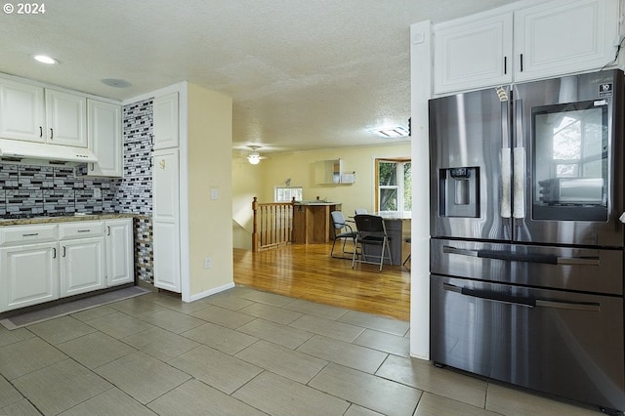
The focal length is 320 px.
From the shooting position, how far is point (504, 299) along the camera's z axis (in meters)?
1.80

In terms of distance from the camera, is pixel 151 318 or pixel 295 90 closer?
pixel 151 318

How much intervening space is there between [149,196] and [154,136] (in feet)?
2.28

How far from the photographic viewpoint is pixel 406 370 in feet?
6.68

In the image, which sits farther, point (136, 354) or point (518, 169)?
point (136, 354)

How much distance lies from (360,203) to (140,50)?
226 inches

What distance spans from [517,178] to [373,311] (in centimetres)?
183

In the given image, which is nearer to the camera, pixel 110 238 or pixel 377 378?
pixel 377 378

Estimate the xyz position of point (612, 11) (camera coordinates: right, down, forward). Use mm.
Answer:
(1571, -1029, 1667)

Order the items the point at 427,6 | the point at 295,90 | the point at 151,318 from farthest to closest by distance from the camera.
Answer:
the point at 295,90 > the point at 151,318 > the point at 427,6

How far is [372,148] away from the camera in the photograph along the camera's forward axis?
24.1 feet

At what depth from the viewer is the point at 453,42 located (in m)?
2.09

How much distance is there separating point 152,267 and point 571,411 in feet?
12.5

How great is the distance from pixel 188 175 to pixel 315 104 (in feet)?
6.01

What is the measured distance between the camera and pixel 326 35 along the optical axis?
2324 millimetres

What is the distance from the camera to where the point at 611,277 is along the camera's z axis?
1.59 metres

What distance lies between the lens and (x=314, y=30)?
2254mm

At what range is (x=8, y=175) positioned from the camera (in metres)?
3.26

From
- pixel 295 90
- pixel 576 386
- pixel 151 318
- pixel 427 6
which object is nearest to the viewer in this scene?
pixel 576 386

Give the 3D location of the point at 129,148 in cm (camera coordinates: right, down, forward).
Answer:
(-222, -72, 386)

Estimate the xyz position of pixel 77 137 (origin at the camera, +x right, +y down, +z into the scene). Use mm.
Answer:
(-2572, -775, 3490)

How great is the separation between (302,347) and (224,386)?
25.7 inches

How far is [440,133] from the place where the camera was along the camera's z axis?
201 cm
